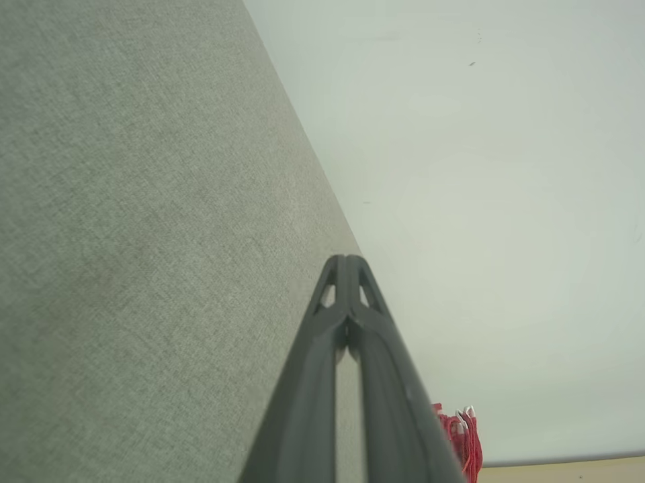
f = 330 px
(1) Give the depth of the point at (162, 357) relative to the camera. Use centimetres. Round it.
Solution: 15 cm
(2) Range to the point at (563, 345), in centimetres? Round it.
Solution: 80 cm
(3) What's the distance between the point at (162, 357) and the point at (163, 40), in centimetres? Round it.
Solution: 20 cm
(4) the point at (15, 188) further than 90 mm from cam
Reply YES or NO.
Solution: YES
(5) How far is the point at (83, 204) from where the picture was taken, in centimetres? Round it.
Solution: 14 cm
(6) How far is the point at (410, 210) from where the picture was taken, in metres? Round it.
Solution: 0.66 m
